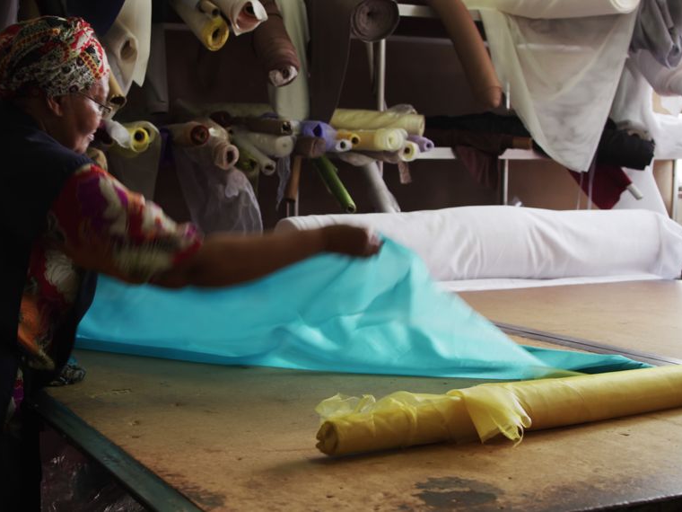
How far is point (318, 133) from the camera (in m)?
2.861
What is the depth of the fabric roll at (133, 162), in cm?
273.8
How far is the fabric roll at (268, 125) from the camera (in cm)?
280.5
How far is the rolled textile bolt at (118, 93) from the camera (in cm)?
233.0
